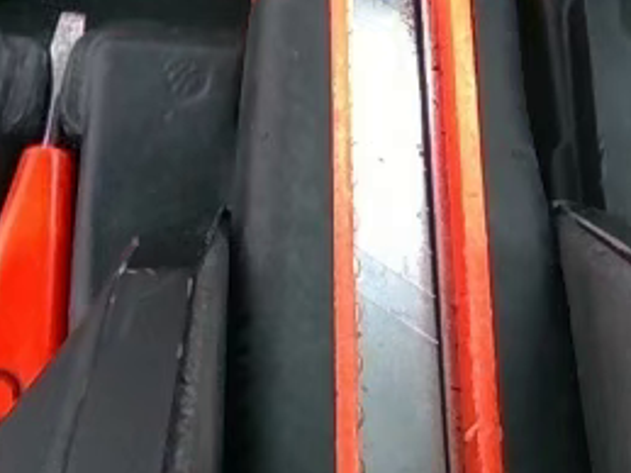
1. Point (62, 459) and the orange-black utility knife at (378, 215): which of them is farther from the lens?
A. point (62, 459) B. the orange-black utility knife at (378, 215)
B. the orange-black utility knife at (378, 215)
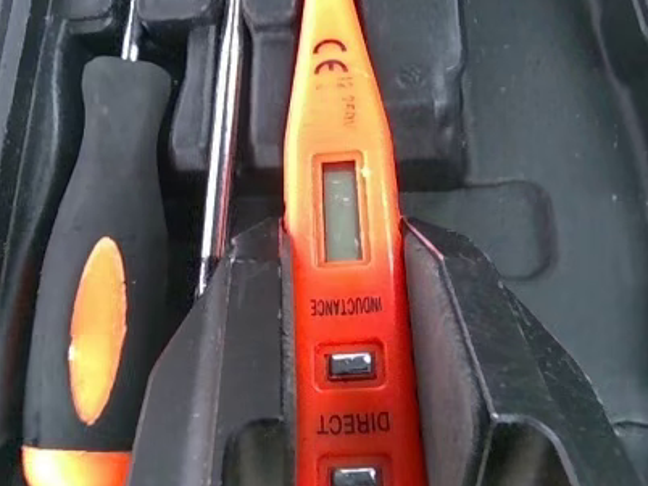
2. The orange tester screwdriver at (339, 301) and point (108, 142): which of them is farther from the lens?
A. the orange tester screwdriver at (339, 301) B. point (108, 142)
B. point (108, 142)
